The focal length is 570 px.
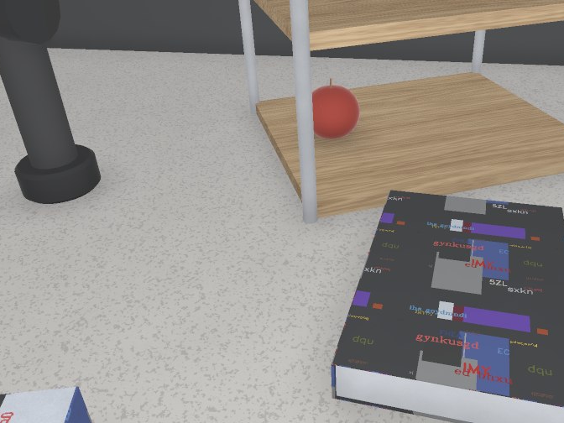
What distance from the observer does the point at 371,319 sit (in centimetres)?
38.5

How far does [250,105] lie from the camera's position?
2.615 feet

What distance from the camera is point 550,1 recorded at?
0.508 m

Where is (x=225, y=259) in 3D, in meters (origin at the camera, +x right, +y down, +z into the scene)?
(-0.051, 0.043, 0.512)

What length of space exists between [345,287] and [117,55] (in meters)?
0.808

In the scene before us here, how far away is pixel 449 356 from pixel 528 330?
6.0cm

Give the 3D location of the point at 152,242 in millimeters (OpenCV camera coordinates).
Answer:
(-122, 30, 544)

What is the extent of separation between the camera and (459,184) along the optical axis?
1.893 feet

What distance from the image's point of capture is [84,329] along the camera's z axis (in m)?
0.449

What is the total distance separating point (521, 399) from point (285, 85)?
66.7cm

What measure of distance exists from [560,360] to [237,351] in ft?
0.714

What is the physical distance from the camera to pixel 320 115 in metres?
0.640

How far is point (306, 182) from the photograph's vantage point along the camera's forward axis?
528 millimetres

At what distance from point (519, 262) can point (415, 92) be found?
420 millimetres

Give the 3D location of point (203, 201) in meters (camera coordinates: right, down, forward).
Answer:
(-0.083, -0.011, 0.604)

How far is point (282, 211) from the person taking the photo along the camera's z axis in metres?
0.576

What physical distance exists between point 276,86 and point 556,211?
20.54 inches

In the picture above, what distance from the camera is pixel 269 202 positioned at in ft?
1.940
